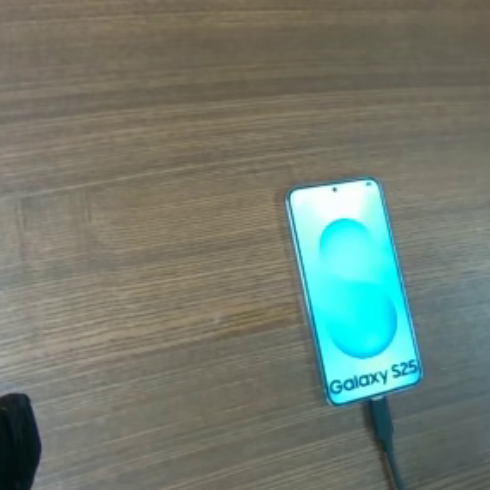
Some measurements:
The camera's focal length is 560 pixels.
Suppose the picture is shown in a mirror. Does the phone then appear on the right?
no

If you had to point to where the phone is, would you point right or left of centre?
right

